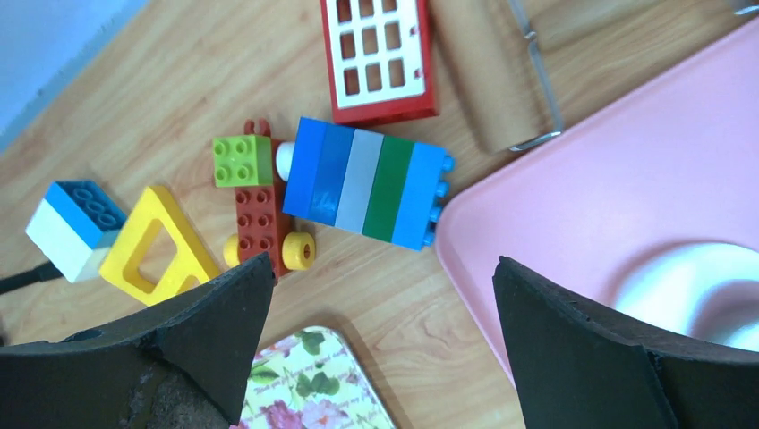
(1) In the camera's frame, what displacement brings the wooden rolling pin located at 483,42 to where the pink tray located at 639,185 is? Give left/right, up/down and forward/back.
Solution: right by 3.7 inches; down by 3.2 inches; forward by 0.3 inches
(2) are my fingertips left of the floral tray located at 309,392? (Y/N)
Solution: N
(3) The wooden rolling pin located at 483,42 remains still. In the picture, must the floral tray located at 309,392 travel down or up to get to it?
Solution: up
